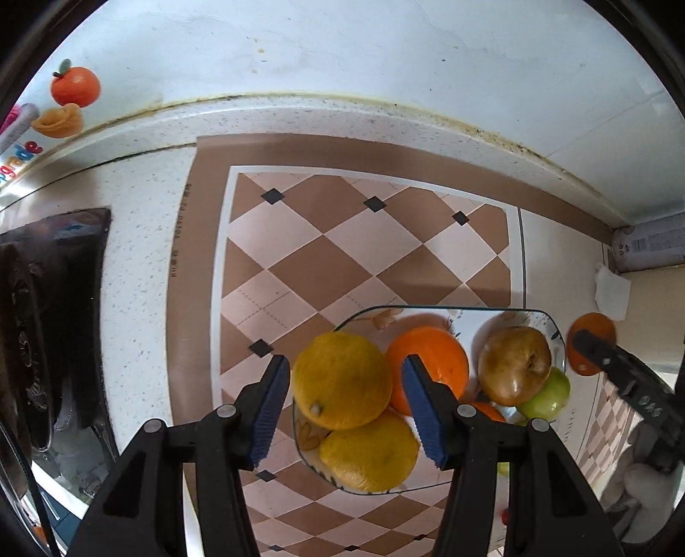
Is point (333, 223) more remote from the camera than the brown pear @ (514, 366)? (yes/no)
Answer:
Yes
Which object lies further away from the lens, point (556, 177) or point (229, 413)?
Answer:
It's point (556, 177).
how far away is point (401, 271) from the camera in this shot
Answer:
Close to 209 mm.
depth of point (405, 134)
Answer:
Roughly 193 mm from the viewpoint.
Determine the distance from the brown pear @ (514, 366) to point (208, 262).
Answer:
approx 246 mm
how far away is point (284, 113) from the camera in this shot
Answer:
Its depth is about 169 mm.
